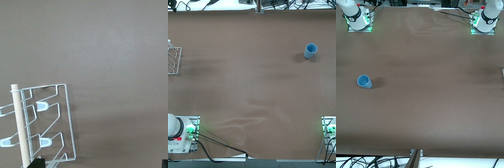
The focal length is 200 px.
What's the distance to the rack at pixel (46,126) from the camera position? A rough figure will do. Tell me briefly.

The depth is 60 centimetres.

Compare the depth of the point at (100,101) and the point at (38,107). Which is farther? Tell me briefly.

The point at (100,101) is the more distant one.

please estimate depth for the point at (65,59)
A rough figure will do. Tell me briefly.

58 centimetres, roughly.

Find the distance between the point at (151,15) and the camera. A rough figure will do. Tell me briefly.

It's roughly 53 centimetres from the lens.

the depth at the point at (125,106)? A rough figure will do. Tell me briefly.

It's about 56 centimetres away.

